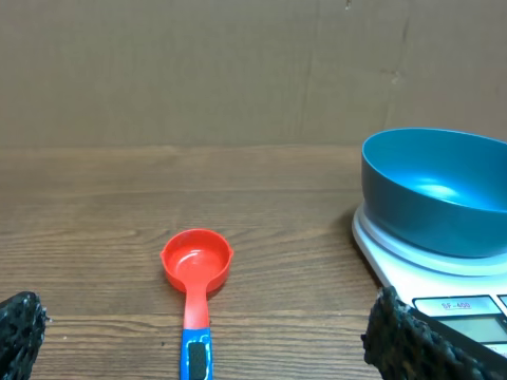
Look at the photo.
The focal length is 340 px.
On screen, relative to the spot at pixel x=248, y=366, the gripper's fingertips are higher.
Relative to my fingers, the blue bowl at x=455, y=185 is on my right.
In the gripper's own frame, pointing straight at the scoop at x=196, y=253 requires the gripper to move down.
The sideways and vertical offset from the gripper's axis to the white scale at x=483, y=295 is 23 cm right and 13 cm down.
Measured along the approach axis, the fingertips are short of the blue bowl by 28 cm.
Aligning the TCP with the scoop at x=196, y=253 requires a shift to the left.
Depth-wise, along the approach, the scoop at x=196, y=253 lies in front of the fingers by 21 cm.
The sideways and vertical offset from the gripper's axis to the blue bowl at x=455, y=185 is 27 cm right and 9 cm down.
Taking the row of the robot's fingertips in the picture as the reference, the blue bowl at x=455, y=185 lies above it.
